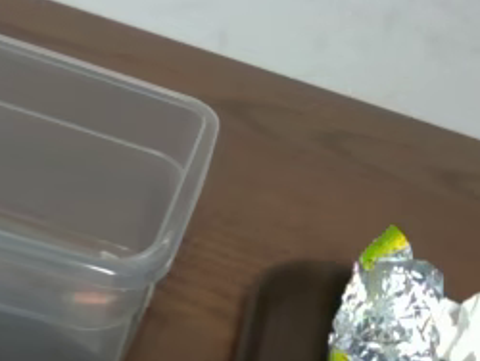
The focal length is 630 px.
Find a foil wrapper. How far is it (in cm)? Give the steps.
Pixel: (390, 319)
Edge pixels: (342, 298), (442, 294)
Apparent size = sqrt((442 - 342)^2 + (298 - 294)^2) = 100 px
Real size: about 5.5 cm
Distance = focal length * real size / apparent size = 630 * 5.5 / 100 = 34.6 cm
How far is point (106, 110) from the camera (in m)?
0.301
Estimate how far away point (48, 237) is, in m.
0.341
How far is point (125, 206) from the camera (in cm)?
32.7
